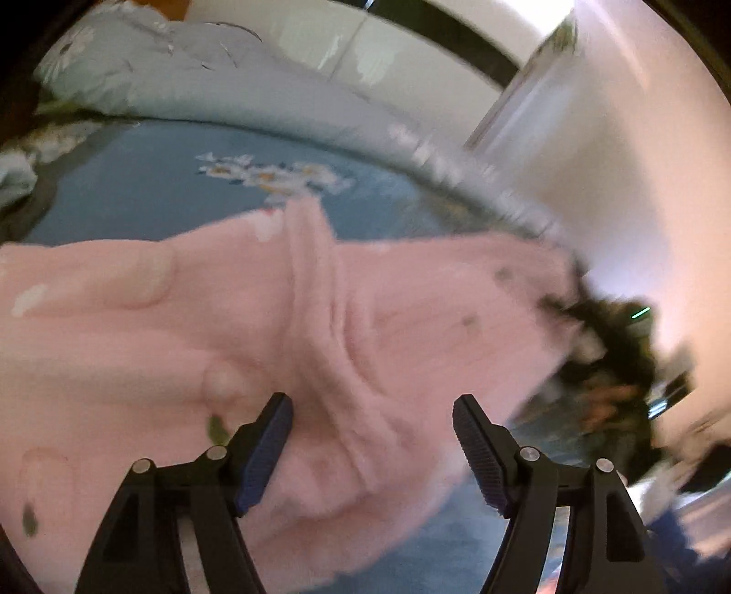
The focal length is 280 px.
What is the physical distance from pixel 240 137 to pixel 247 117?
67mm

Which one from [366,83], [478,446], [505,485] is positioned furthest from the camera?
[366,83]

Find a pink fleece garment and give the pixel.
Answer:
(182, 329)

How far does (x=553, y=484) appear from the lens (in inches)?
2.13

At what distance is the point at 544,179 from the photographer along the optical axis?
185.6 centimetres

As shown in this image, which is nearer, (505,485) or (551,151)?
(505,485)

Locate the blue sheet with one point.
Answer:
(136, 192)

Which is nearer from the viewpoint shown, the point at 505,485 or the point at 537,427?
the point at 505,485

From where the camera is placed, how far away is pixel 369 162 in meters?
0.472

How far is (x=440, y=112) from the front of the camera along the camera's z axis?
1.439 m

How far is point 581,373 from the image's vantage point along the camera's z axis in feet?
0.849

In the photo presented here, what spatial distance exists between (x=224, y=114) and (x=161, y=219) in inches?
12.65

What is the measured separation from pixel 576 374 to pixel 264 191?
428mm

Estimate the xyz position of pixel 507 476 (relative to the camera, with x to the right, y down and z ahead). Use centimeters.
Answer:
(4.1, 4.6, 6.5)

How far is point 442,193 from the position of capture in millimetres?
546

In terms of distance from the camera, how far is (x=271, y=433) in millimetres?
90

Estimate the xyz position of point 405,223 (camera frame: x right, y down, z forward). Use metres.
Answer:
(0.051, -0.131, 0.365)

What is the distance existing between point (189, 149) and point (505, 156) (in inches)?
89.12

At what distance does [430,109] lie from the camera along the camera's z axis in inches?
55.45
